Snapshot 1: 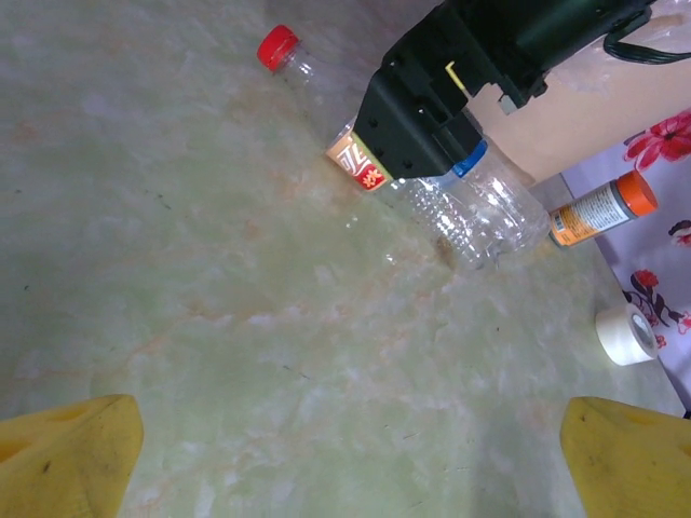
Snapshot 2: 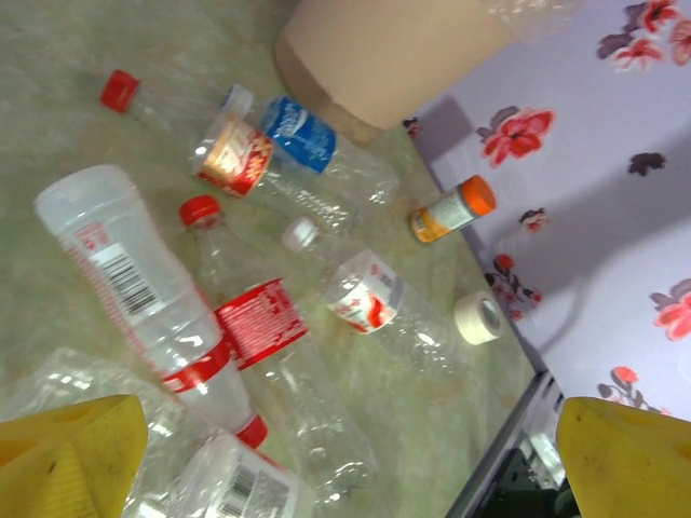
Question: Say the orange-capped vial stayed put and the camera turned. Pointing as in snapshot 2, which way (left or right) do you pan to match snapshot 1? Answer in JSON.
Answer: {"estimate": "left"}

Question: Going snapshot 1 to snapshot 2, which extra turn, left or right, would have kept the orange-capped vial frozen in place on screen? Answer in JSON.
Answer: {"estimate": "left"}

